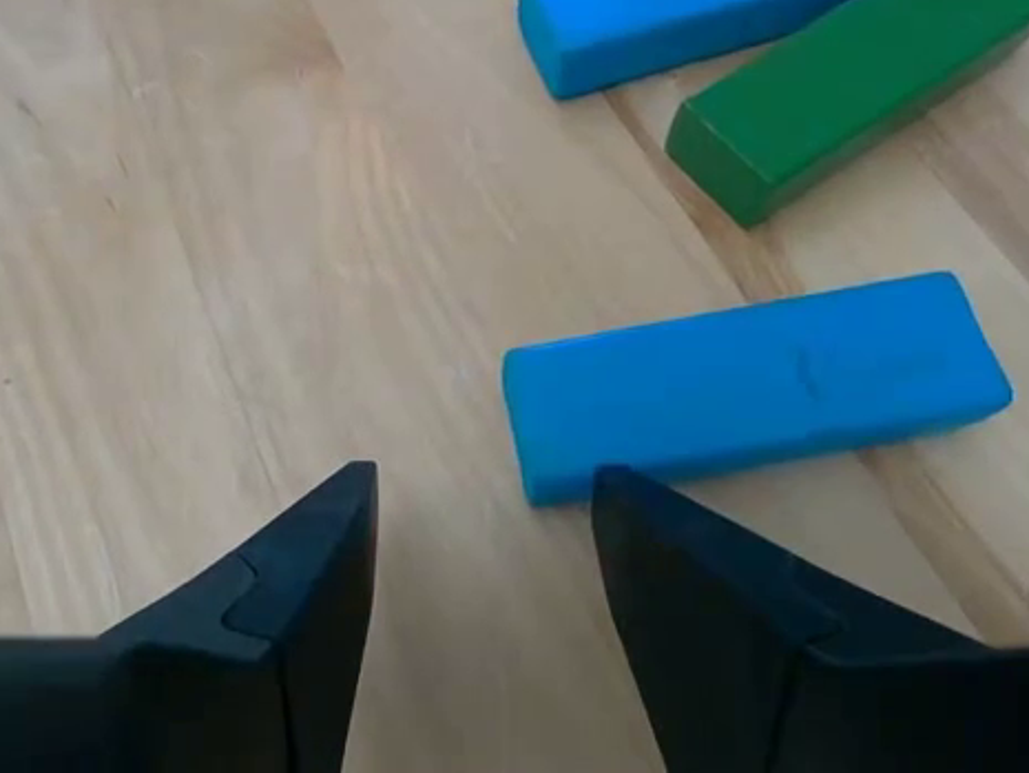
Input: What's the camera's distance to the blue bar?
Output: It's roughly 0.113 meters from the lens.
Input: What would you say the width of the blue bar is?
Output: About 0.025 meters.
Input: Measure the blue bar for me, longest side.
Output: 0.077 meters, roughly.
